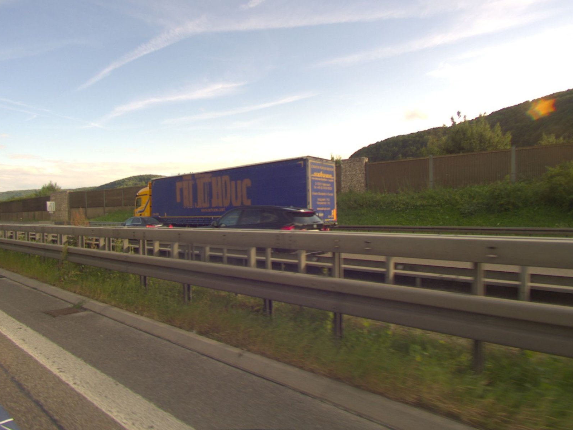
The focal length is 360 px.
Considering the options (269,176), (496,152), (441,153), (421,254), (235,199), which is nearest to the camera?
(421,254)

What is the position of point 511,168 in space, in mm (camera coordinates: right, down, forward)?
(14671, -2981, 24659)

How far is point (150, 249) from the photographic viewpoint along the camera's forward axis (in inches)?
311

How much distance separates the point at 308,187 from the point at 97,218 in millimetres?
50438

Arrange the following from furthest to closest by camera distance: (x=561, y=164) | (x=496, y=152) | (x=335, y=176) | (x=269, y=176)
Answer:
(x=496, y=152), (x=561, y=164), (x=269, y=176), (x=335, y=176)

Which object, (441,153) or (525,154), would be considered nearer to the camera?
(525,154)

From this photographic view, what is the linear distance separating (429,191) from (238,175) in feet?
47.1

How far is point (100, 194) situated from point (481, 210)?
178 ft

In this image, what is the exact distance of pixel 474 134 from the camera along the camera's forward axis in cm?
2653

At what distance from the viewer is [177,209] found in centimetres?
2318

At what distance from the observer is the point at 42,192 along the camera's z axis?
73.0 meters

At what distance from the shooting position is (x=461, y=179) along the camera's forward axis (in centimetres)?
2625

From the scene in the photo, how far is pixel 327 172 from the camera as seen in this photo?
16232 mm

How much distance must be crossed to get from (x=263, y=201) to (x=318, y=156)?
3987mm

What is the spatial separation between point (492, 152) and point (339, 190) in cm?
1718

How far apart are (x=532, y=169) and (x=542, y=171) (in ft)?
1.80

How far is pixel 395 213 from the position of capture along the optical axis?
84.6ft

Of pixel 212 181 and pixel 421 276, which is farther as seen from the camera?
pixel 212 181

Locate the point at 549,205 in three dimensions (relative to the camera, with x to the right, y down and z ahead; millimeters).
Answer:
(14408, -508, 20876)

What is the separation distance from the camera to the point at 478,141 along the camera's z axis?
28.2 m

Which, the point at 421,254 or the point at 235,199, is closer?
the point at 421,254

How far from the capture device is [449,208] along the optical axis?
78.4ft

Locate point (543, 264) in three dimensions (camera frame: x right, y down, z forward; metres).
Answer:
(1.79, 0.34, 2.65)
